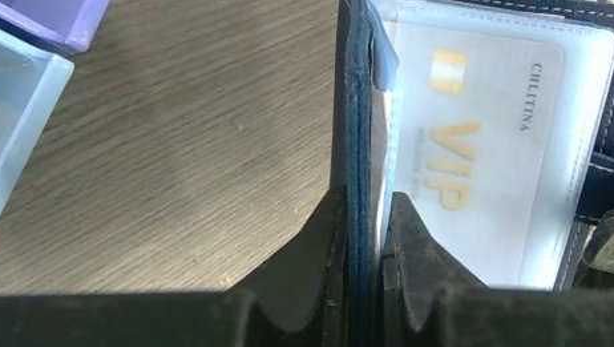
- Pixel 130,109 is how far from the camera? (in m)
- roughly 0.206 meters
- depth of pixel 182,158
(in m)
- roughly 0.222 meters
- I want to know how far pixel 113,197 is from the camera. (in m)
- roughly 0.206 meters
